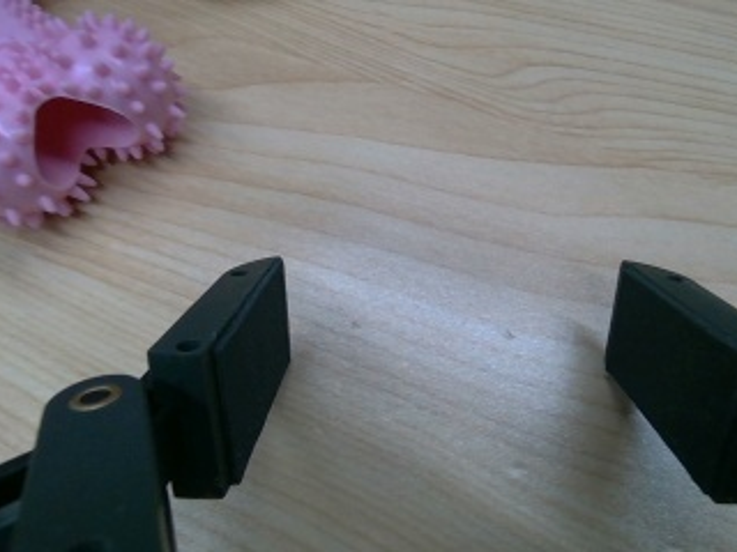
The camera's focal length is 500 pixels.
What's the range from the camera to the spot at pixel x=10, y=428?
1. 20.8 cm 2. 10.5 cm 3. 5.3 cm 4. 2.7 cm
2.
which one closer to camera, the spot at pixel x=399, y=83 or the spot at pixel x=694, y=514?
1. the spot at pixel x=399, y=83 2. the spot at pixel x=694, y=514
2.
Can you tell me whether the spot at pixel x=383, y=198 or the spot at pixel x=669, y=468 is closer to the camera?
1. the spot at pixel x=669, y=468 2. the spot at pixel x=383, y=198
1.
how about the spot at pixel x=675, y=65, is it farther than 20 cm from the camera
1. No 2. Yes
1.
20 cm — is the spot at pixel x=44, y=113 closer than that to the camera?
1. Yes 2. No
1.
